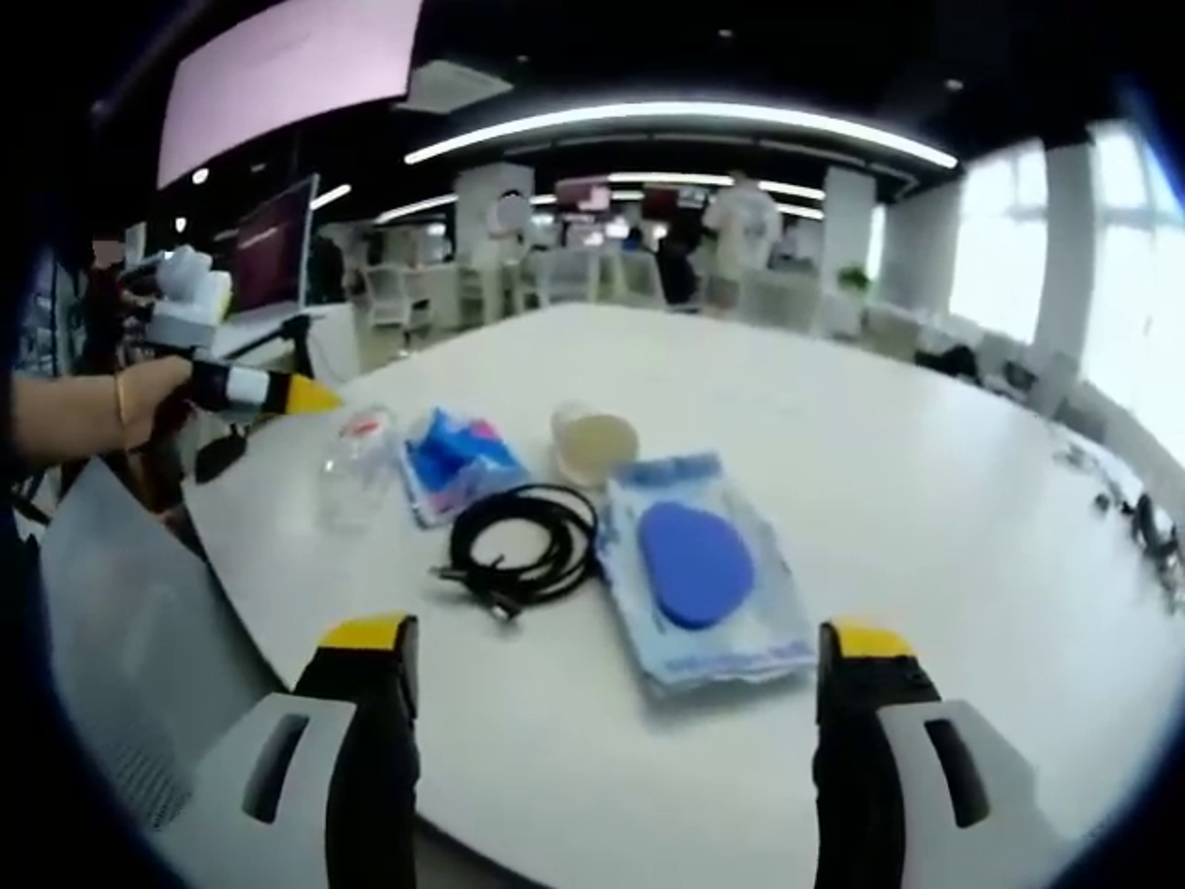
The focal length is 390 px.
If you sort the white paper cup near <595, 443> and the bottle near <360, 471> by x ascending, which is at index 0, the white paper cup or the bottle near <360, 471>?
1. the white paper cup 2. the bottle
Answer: 2.
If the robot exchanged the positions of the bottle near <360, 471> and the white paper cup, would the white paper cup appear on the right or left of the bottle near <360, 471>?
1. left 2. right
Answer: 1.
